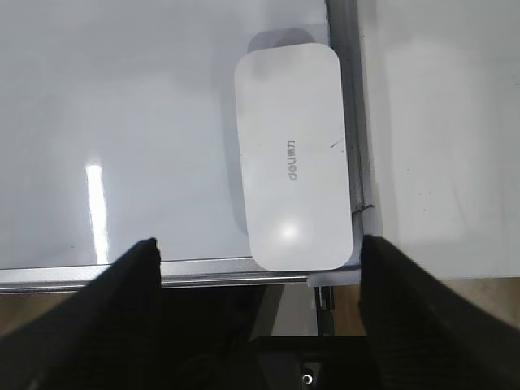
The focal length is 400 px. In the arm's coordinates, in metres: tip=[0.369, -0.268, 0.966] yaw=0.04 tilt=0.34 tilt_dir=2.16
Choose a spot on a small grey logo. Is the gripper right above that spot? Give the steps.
Small grey logo: at (291, 144)
Going straight down, the gripper lands at: (292, 191)
Offset right in the picture ≈ -0.002 m
Offset up in the picture ≈ 0.030 m
Picture right, in the arm's axes = (cos(yaw), sin(yaw)) = (cos(0.04), sin(0.04)) = (0.999, 0.040)
Picture up, in the arm's axes = (-sin(yaw), cos(yaw)) = (-0.040, 0.999)
Move = offset right × picture right + offset up × picture up = -0.002 × (0.999, 0.040) + 0.030 × (-0.040, 0.999) = (-0.003, 0.030) m
New position = tip + move = (0.369, -0.268) + (-0.003, 0.030) = (0.366, -0.238) m
Distance to move = √((-0.003)² + 0.030²) = 0.030 m
Lined up (within 0.02 m)? 0.030 ≥ 0.02, so no
